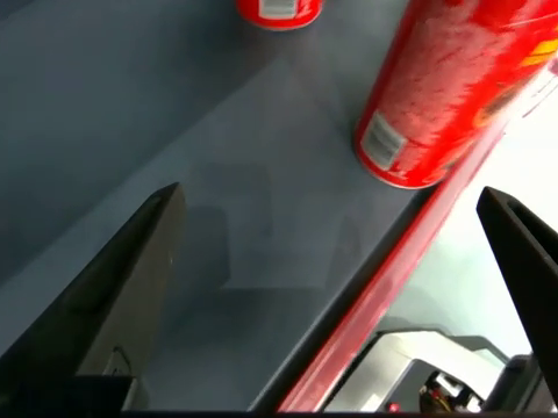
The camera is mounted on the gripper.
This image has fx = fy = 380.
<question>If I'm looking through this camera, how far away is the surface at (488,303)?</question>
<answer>1147 mm</answer>
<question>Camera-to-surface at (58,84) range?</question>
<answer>251 mm</answer>
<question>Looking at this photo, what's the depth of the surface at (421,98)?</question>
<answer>173 mm</answer>
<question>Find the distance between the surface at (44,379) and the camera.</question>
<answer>67 mm</answer>
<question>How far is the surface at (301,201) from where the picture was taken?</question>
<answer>225 mm</answer>
